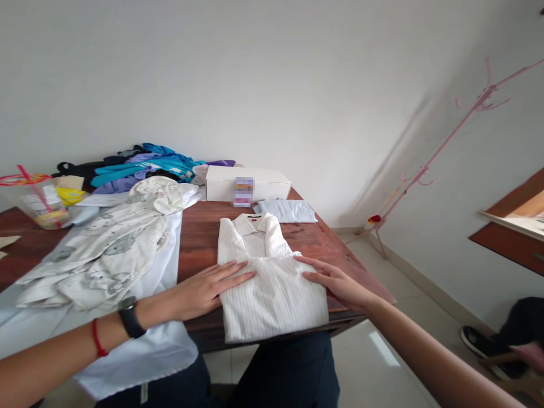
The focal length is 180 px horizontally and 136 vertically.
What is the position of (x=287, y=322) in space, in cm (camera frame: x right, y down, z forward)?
(2.5, 26.0, 29.7)

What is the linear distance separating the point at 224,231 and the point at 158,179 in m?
0.39

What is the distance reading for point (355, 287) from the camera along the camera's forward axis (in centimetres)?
32.1

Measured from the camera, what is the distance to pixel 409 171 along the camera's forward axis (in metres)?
1.49

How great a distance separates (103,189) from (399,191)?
1.69 meters

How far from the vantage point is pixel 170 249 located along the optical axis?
42.9 cm

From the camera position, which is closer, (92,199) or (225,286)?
(225,286)

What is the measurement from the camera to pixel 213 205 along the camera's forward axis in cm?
68.4

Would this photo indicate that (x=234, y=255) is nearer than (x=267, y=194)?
Yes

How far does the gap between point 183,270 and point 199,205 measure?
34.9cm

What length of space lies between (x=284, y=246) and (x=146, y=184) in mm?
549

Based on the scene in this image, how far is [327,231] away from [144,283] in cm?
53.7

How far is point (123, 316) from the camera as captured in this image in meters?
0.24

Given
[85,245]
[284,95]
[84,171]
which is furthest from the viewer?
[284,95]

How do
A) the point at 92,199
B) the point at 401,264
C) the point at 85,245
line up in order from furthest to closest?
the point at 401,264 > the point at 92,199 > the point at 85,245

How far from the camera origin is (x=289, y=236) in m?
0.57

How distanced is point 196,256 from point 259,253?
16.0 cm

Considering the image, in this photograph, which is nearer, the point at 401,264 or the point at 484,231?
the point at 484,231

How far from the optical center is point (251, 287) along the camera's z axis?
13.22 inches

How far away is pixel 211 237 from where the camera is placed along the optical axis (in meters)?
0.50

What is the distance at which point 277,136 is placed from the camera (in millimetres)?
1145

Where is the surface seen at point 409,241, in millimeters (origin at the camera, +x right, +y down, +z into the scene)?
(1044, 381, 1384)

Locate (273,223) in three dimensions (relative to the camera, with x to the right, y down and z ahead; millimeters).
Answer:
(3, 81, 547)
